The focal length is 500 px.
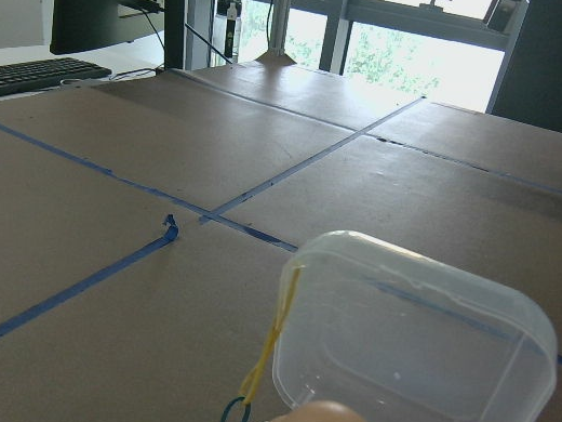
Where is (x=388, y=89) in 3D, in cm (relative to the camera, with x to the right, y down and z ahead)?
(25.1, -28.3, 118.1)

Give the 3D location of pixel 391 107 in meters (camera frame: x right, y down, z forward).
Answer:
(0.223, -0.207, 1.017)

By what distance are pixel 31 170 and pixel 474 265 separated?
45.6 centimetres

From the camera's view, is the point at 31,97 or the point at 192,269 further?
the point at 31,97

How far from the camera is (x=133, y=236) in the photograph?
1.434 ft

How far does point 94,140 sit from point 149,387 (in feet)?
1.367

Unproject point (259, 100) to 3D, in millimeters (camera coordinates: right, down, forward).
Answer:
(-38, -200, 919)

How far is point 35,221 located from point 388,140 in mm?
552

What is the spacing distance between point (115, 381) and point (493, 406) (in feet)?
0.670

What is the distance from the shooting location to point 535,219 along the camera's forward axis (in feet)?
1.984

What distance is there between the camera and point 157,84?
905mm

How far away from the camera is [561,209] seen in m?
0.647

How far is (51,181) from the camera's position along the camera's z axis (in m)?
0.511

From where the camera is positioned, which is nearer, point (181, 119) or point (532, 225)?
point (532, 225)

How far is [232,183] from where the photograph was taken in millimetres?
569

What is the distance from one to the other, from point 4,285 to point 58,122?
36.3 cm

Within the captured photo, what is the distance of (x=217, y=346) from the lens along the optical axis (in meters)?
0.328

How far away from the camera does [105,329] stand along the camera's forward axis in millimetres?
328

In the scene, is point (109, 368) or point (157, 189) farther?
point (157, 189)

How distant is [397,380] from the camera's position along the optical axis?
226 millimetres

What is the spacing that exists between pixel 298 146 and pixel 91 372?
484 millimetres

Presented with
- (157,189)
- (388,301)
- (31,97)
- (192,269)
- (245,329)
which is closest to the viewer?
(388,301)

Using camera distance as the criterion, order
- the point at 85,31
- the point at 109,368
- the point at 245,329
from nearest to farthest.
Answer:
1. the point at 109,368
2. the point at 245,329
3. the point at 85,31
